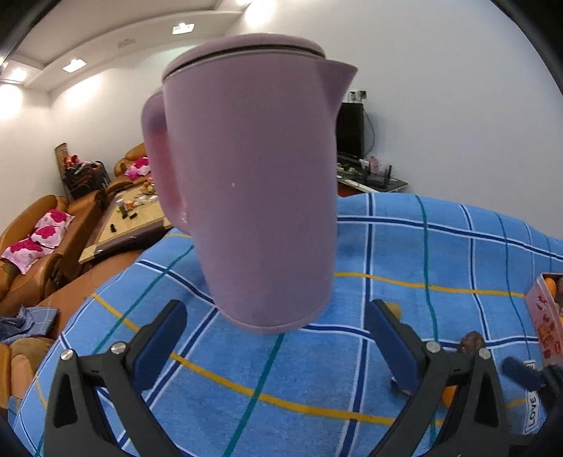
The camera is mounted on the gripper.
foreground pick, the low table at (130,221) vs the purple lidded jug at (253,183) ... purple lidded jug
foreground pick, the spot at pixel (128,118) vs the spot at pixel (439,302) ... spot at pixel (439,302)
foreground pick, the spot at pixel (273,256) vs the spot at pixel (108,210) ... spot at pixel (273,256)
foreground pick, the spot at pixel (303,413) vs the spot at pixel (458,201) ... spot at pixel (303,413)
true distance the purple lidded jug at (253,183) to the spot at pixel (458,201) (centimetres) ... 147.2
dist the low table at (130,221) to the spot at pixel (439,302) (centimetres) ... 157.8
the spot at pixel (301,340) distance from viewpoint (centimetres) ... 17.9
